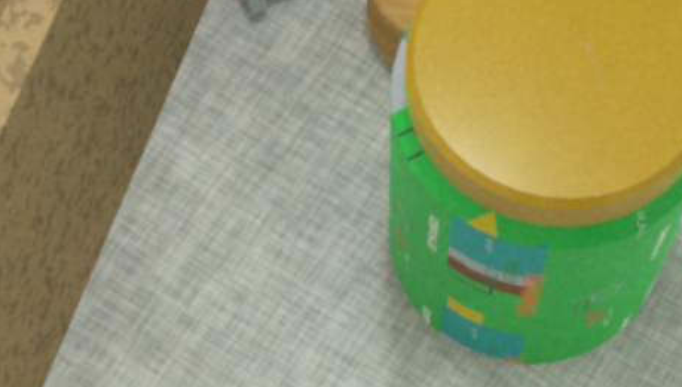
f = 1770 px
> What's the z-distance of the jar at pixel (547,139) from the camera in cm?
41 centimetres
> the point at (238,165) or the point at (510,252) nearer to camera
the point at (510,252)
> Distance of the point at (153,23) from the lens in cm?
51 centimetres
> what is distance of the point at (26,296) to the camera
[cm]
47 centimetres
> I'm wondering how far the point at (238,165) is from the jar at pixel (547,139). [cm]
15 centimetres
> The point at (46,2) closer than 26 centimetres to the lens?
no
